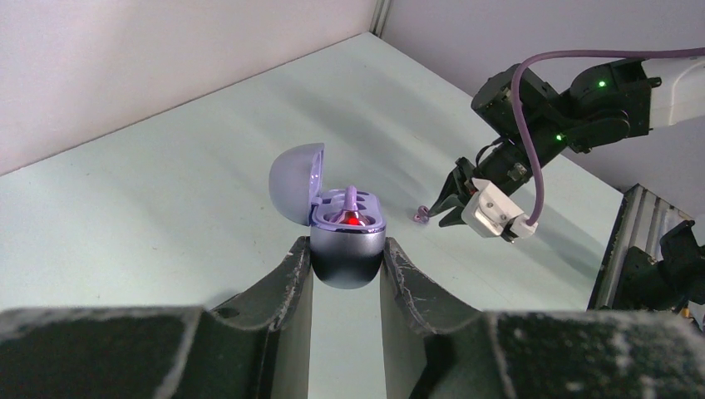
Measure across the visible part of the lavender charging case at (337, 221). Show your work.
Real size ≈ 5.4 cm
Opposite edges: (293, 147), (372, 278)
Size in pixels = √((372 − 293)² + (278 − 147)²) = 153 px
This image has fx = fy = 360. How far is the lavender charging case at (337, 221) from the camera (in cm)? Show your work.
Distance from the camera = focal length × real size ÷ size in pixels = 360 × 5.4 ÷ 153 = 12.7 cm
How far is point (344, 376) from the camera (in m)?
0.402
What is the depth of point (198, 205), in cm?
49.3
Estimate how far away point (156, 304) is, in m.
0.403
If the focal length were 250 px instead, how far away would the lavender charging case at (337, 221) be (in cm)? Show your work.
Distance from the camera = focal length × real size ÷ size in pixels = 250 × 5.4 ÷ 153 = 8.8 cm
